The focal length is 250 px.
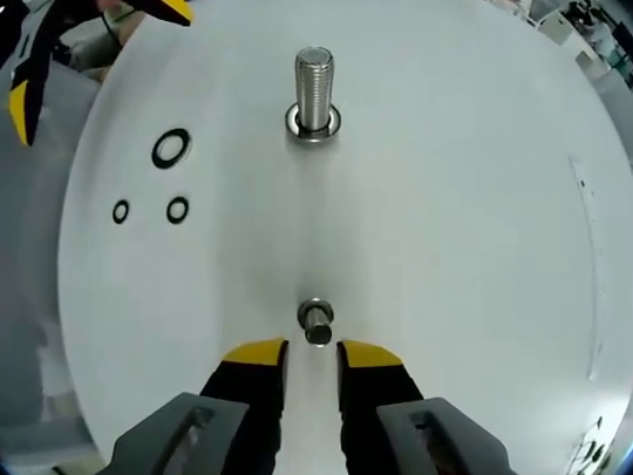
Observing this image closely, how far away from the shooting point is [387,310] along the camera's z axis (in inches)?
5.41

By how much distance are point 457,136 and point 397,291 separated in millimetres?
130

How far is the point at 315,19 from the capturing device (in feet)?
0.621

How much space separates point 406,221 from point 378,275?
0.038 metres

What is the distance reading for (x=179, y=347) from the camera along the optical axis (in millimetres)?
129

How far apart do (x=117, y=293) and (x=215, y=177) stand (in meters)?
0.112

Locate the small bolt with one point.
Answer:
(317, 324)

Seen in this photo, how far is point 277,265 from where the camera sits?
0.141 metres

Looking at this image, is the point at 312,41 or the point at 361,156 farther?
the point at 312,41

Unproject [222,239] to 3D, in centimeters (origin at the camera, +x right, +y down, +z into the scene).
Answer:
(-5.7, 0.2, 14.3)

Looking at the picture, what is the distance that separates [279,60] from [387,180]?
14.0 centimetres

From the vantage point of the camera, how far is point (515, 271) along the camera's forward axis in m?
0.144

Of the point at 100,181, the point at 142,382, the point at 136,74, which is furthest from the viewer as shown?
the point at 136,74

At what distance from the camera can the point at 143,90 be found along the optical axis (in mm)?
168

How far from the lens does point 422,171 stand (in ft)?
0.508

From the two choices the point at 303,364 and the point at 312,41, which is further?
the point at 312,41

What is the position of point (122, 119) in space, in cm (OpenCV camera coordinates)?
(-18.2, -11.2, 16.1)

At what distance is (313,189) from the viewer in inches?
5.91
